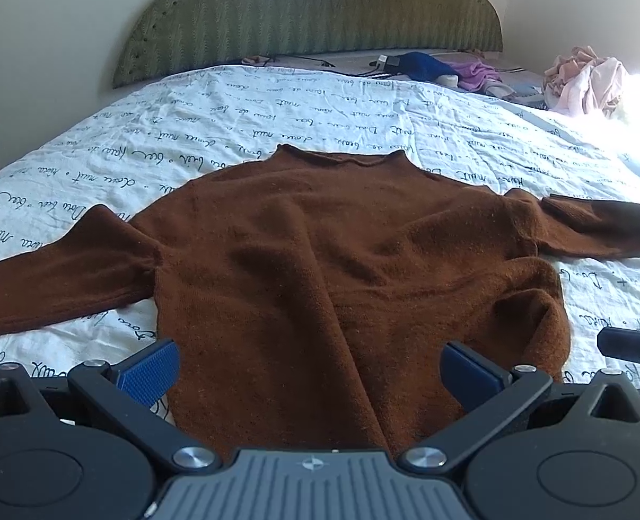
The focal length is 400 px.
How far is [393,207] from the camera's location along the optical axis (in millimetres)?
430

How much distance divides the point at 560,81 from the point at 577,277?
103.0 centimetres

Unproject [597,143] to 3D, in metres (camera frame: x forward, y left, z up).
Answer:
(0.640, -0.571, 0.233)

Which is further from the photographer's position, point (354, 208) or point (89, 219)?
point (354, 208)

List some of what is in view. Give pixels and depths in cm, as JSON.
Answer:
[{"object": "sweater", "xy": [337, 255], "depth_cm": 35.1}, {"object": "blue cloth", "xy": [422, 64], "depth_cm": 114.5}, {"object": "sheet", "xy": [263, 106], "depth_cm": 65.0}]

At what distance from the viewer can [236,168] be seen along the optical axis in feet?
1.509

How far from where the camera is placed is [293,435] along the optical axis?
21.7 centimetres

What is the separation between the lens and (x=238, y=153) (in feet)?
1.697

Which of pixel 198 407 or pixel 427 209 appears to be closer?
pixel 198 407

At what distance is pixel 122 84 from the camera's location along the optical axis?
98.0 centimetres

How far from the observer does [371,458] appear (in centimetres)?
6.2

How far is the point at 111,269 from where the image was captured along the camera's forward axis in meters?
0.308

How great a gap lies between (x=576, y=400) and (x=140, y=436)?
9.3 centimetres

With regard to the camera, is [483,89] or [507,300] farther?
[483,89]

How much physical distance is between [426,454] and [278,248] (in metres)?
0.271

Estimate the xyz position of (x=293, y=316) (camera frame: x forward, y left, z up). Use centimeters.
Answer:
(27.9, 1.9, -4.0)

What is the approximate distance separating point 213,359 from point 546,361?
22.3 centimetres

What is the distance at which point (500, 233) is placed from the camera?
382 mm
